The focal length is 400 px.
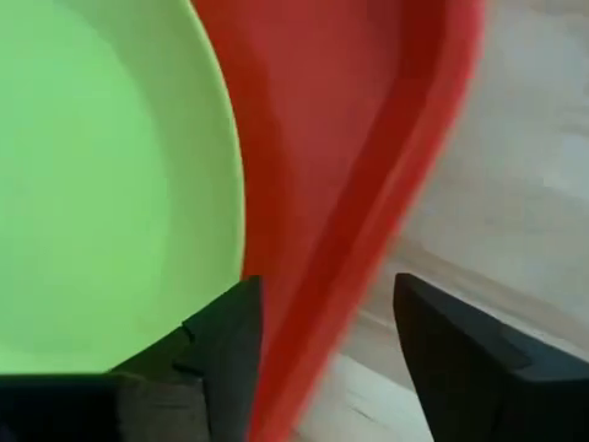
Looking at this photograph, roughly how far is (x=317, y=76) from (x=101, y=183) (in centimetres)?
9.6

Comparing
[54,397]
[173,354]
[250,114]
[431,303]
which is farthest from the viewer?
[250,114]

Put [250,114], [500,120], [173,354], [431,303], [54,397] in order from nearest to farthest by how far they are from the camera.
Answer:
[54,397]
[173,354]
[431,303]
[500,120]
[250,114]

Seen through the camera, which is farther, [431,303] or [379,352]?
[379,352]

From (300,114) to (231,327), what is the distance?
0.092 metres

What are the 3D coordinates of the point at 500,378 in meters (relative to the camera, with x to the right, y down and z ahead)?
(0.031, 0.024, 0.060)

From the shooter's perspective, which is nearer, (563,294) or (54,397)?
(54,397)

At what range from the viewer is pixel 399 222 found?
0.436ft

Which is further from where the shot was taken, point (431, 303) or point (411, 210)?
point (411, 210)

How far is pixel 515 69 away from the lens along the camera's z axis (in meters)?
0.122

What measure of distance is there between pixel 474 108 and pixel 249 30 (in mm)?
82

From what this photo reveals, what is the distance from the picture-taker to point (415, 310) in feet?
0.295

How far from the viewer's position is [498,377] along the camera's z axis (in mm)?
60

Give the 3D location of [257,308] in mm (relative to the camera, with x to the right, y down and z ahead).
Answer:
(-8, 20, 89)

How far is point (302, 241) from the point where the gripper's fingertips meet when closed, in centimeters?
4.5

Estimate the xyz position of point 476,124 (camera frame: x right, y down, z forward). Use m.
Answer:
(0.059, -0.031, 0.128)

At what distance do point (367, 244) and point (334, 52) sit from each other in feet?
0.220

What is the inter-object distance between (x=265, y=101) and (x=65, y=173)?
0.294 feet

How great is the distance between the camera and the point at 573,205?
124 mm

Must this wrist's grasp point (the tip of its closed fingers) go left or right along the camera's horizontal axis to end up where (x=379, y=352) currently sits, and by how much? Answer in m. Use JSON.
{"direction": "right", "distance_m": 0.022}

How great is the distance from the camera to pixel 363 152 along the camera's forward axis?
13.9 cm

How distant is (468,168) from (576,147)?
3.1 cm

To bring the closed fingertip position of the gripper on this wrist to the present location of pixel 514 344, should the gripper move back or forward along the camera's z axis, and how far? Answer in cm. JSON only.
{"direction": "back", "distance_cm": 4.3}

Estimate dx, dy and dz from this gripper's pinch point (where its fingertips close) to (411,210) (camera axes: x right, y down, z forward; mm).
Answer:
(30, -23, 30)

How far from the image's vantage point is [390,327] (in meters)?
0.149

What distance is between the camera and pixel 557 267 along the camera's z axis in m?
0.129

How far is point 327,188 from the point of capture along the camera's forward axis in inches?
5.74
